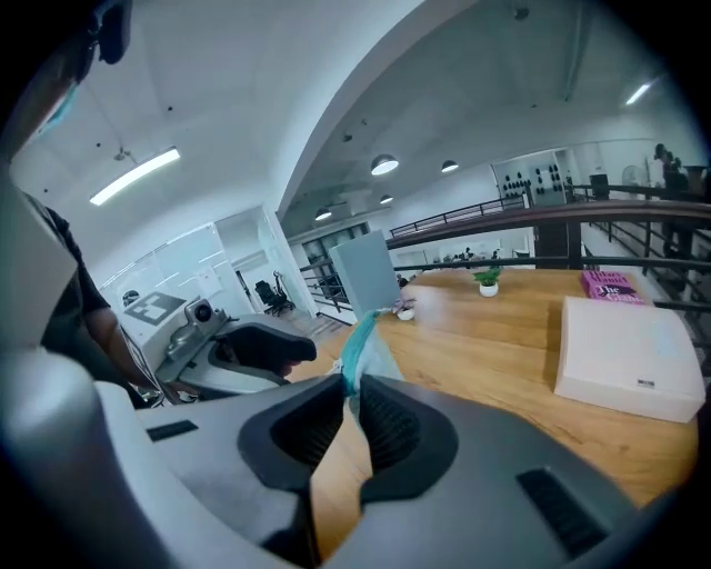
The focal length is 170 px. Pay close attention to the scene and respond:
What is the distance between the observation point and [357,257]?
0.59m

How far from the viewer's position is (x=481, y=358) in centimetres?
30.5

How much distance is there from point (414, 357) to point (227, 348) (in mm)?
398

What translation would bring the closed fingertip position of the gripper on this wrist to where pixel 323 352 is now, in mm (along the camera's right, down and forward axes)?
(-110, 167, 469)

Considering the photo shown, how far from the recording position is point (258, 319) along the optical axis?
161 mm

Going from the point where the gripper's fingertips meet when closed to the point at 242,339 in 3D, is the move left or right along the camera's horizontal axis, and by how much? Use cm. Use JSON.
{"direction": "left", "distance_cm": 10.8}

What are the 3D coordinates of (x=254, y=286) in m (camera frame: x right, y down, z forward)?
(-2.942, -0.157, 4.424)

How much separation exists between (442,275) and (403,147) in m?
4.63

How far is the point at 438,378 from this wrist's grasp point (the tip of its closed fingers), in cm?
30.7

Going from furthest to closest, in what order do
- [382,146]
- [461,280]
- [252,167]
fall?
[382,146] > [252,167] > [461,280]

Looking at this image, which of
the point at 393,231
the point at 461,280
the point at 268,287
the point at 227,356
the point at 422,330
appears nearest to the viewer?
the point at 227,356

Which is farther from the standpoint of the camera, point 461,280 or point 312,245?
point 312,245

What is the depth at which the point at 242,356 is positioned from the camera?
0.15m

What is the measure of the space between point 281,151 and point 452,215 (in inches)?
210.39

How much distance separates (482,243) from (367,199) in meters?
3.90

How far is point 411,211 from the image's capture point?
5.82 metres

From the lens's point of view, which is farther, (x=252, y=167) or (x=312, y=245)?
(x=312, y=245)

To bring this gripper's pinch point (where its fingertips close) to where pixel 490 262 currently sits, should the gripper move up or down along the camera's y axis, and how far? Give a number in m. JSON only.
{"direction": "up", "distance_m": 0.199}

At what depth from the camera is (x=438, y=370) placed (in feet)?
1.09

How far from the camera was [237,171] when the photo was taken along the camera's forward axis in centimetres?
200.4

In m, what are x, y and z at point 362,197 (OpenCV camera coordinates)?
(0.207, -3.133, 5.125)

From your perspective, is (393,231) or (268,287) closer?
(268,287)

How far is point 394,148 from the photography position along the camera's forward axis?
347.0 cm

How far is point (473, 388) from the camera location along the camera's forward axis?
256 mm

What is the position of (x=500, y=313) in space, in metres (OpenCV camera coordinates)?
(0.410, 0.064, 0.389)

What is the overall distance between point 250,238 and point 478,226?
191.09 inches

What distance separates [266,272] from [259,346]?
5.06m
